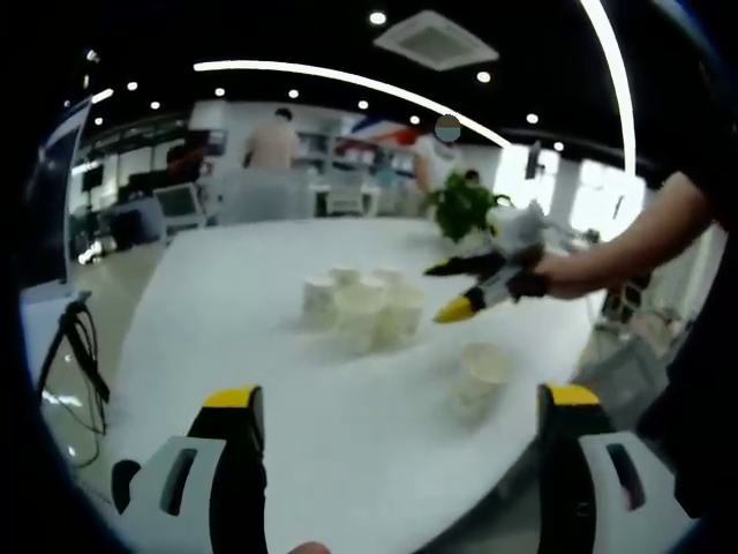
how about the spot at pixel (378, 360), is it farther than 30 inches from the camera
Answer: No
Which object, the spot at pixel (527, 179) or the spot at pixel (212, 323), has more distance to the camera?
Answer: The spot at pixel (527, 179)
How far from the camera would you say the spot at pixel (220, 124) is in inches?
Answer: 120 inches
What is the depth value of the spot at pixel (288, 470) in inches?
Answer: 7 inches
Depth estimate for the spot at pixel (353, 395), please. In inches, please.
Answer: 11 inches
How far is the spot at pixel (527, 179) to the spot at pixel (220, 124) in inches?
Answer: 203 inches
